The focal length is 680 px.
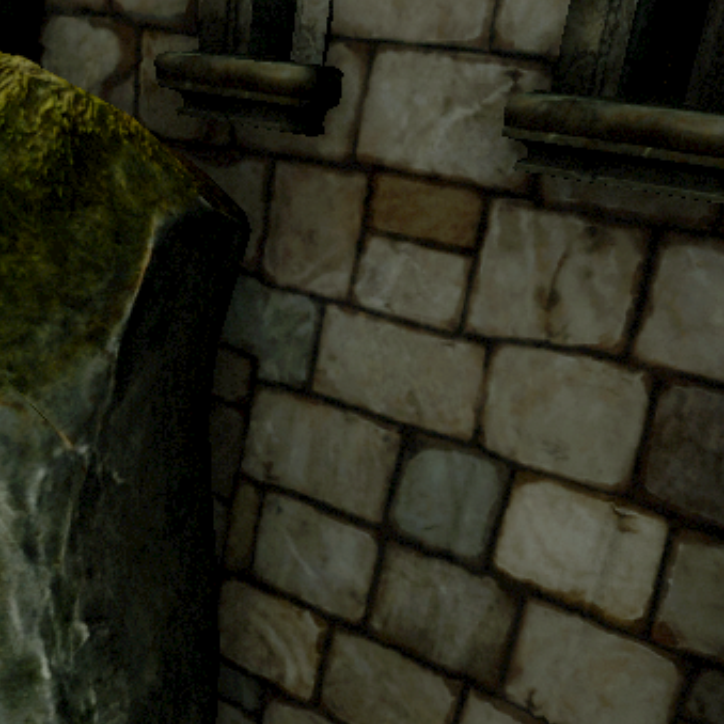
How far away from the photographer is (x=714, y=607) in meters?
1.46

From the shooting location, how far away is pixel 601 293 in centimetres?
148

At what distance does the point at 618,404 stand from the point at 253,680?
1359 millimetres

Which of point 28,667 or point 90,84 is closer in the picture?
point 28,667

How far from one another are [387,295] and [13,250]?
828mm

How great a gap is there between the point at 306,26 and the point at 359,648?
1.63m

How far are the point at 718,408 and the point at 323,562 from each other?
1088mm

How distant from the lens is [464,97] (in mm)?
1526

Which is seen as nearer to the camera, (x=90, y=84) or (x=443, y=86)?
(x=443, y=86)

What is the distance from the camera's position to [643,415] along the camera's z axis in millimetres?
1477

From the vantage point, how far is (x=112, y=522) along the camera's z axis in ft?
5.03

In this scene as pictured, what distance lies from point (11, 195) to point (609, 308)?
1.24 metres

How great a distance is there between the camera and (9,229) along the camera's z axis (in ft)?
4.28

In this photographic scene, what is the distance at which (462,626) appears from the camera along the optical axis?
5.71 ft

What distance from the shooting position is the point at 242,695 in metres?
2.11

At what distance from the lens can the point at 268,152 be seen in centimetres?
180

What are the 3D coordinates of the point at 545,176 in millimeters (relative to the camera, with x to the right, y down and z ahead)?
(406, -411, 1471)

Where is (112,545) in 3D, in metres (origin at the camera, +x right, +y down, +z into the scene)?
(-0.54, 0.40, 1.54)

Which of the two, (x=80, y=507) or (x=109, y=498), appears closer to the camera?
(x=80, y=507)

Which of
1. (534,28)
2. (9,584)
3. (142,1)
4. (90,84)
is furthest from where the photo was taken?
(90,84)

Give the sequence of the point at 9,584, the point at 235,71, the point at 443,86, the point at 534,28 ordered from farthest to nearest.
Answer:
the point at 235,71, the point at 443,86, the point at 534,28, the point at 9,584

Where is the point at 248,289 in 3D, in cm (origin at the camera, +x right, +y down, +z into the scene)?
(-31, -21, 190)

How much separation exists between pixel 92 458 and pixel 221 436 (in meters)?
0.62
